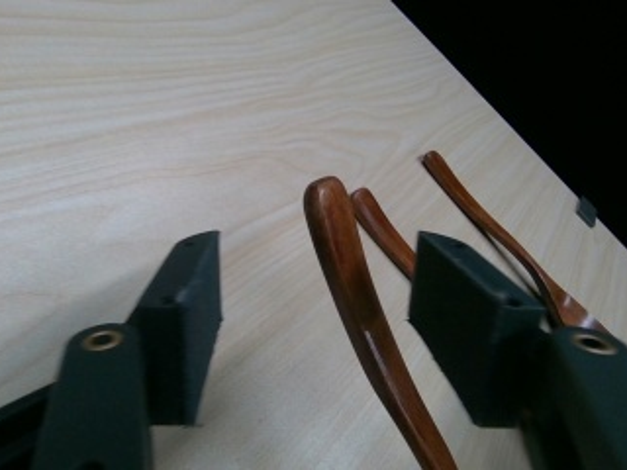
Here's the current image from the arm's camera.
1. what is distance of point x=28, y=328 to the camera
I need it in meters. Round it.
around 0.11 meters
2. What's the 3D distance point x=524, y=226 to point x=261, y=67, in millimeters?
around 226 millimeters
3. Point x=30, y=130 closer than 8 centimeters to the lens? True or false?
false
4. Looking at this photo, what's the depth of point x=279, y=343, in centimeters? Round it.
around 15 centimeters
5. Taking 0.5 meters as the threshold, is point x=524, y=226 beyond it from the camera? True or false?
false
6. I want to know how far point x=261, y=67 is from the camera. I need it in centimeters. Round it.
around 25 centimeters
